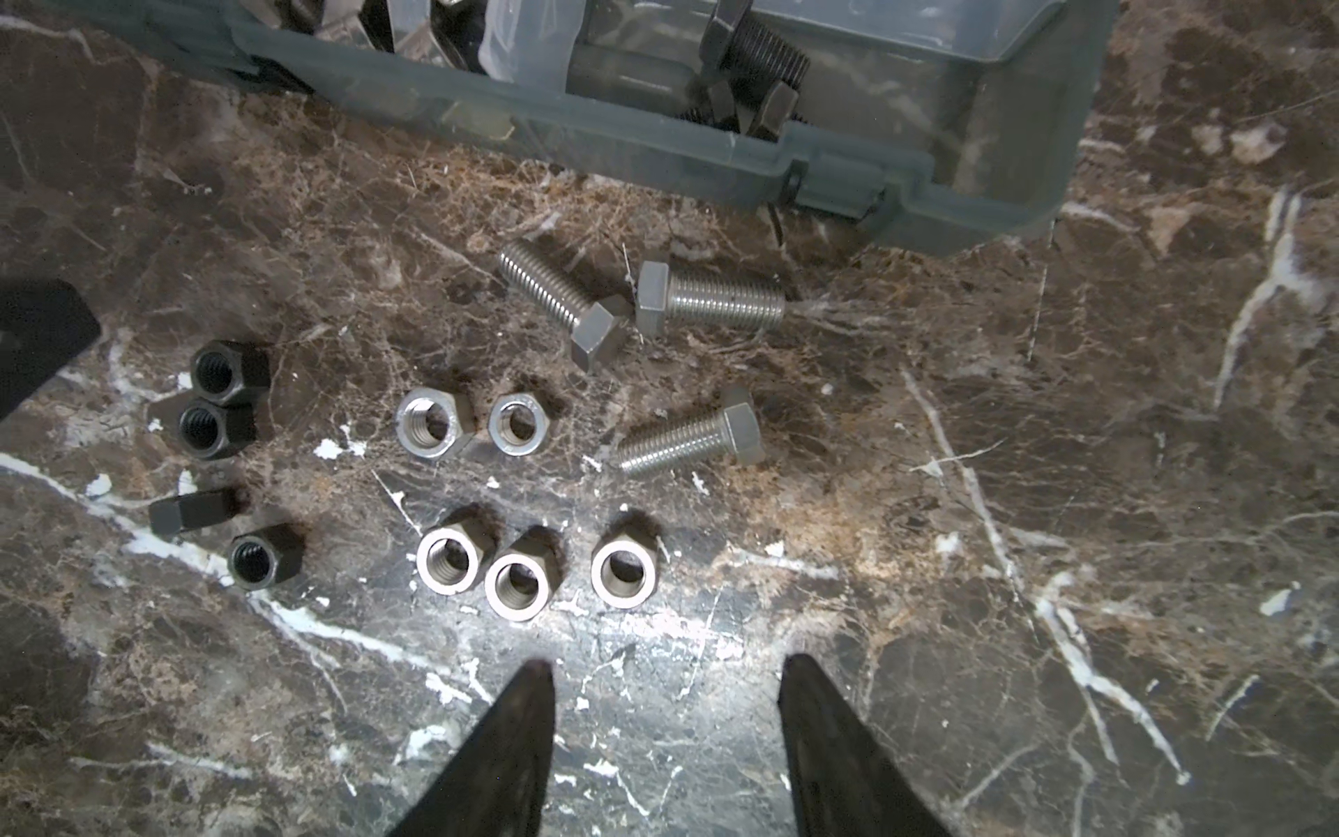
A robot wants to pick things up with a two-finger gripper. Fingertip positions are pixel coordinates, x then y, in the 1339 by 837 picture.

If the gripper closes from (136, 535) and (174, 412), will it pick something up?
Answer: No

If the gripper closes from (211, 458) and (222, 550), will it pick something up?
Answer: Yes

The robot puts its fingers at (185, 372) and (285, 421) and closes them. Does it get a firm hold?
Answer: Yes

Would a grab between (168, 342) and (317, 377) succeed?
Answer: Yes

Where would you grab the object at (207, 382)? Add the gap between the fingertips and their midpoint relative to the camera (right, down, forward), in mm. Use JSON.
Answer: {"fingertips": [[185, 382], [285, 418]], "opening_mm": 43, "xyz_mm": [-169, -6, 184]}

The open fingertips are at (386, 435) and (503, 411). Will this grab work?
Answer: No

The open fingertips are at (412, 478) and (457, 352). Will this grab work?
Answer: Yes

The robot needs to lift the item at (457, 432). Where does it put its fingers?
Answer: [[434, 356], [453, 488]]

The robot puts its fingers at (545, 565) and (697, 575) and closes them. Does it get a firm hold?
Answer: No

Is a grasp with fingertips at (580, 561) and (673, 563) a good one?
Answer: Yes

